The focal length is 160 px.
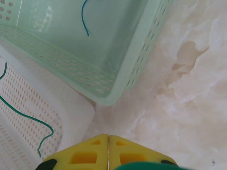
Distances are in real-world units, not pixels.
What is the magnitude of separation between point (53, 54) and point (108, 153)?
22.0 centimetres

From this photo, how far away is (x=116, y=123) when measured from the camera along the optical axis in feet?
0.819

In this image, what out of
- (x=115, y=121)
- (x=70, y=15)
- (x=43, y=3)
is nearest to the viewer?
(x=115, y=121)

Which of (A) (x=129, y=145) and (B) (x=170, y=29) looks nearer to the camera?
(A) (x=129, y=145)

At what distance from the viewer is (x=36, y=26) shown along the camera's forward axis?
1.058 ft

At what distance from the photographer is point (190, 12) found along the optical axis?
0.193 meters

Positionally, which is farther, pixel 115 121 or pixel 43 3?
pixel 43 3

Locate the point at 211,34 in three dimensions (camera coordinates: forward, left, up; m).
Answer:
(0.184, -0.110, 0.057)

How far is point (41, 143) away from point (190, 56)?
0.320 meters

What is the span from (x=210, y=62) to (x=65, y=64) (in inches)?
7.18

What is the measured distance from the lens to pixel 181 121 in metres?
0.205

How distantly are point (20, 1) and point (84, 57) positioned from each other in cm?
21.3

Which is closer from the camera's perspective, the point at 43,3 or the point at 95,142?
the point at 95,142

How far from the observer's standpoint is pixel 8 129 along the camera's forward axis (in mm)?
380

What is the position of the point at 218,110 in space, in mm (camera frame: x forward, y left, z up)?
(185, -118, -29)

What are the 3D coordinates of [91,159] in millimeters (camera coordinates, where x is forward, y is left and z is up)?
(72, 10, -33)

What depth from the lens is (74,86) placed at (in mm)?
177

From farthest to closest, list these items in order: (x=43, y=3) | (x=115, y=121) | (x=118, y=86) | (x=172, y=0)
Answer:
(x=43, y=3), (x=115, y=121), (x=172, y=0), (x=118, y=86)

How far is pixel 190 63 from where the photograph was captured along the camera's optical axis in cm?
19.6

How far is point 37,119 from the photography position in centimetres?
33.0

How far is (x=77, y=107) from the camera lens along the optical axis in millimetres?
190

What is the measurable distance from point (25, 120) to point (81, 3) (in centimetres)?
27.4
